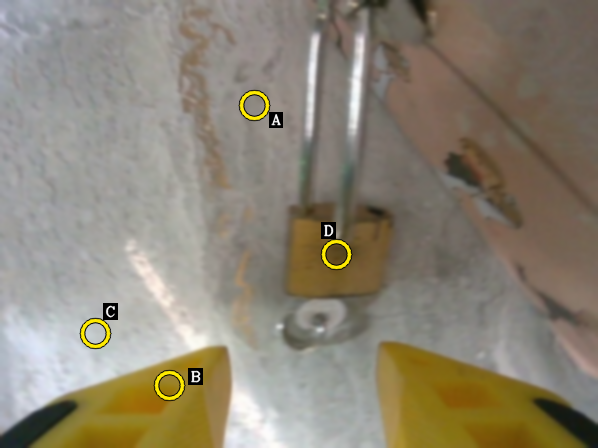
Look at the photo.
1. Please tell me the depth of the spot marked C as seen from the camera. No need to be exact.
about 5 inches
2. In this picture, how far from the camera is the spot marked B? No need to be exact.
about 3 inches
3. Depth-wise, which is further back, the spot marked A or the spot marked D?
the spot marked A
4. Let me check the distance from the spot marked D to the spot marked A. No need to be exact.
about 2 inches
